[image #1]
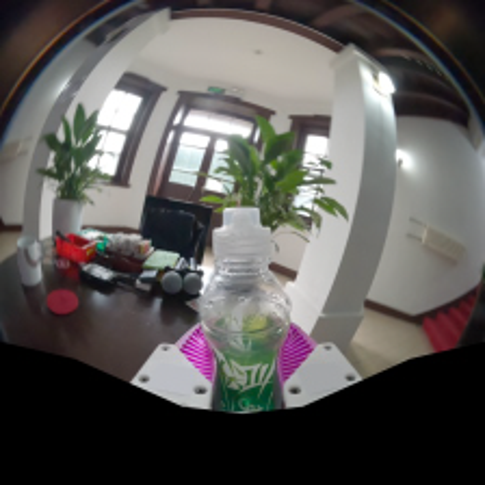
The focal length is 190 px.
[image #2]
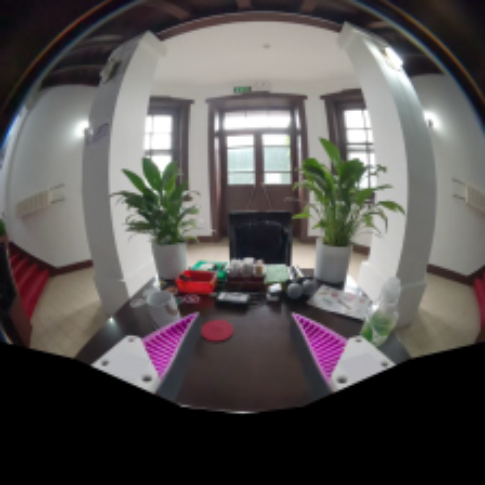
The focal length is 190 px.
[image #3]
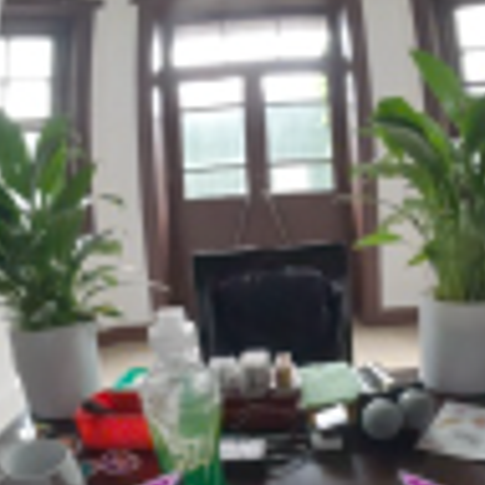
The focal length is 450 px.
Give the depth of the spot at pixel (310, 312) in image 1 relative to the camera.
around 1.18 m

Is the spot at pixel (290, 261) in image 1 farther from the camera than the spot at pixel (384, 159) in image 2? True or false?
true

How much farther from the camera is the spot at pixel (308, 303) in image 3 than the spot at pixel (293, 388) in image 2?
0.81 m

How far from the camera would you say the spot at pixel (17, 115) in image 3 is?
around 3.25 m

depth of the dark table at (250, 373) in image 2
around 0.34 m

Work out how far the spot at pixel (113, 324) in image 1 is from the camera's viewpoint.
around 0.26 m

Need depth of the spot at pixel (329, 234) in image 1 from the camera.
around 1.18 m

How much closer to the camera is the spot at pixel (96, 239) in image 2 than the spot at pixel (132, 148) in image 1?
1.48 m

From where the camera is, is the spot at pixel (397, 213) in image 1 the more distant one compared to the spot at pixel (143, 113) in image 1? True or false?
false

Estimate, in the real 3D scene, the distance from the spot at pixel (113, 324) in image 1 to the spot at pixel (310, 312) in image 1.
around 1.21 m

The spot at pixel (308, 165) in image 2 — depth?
around 0.68 m

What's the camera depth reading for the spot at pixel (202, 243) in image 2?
around 3.76 m

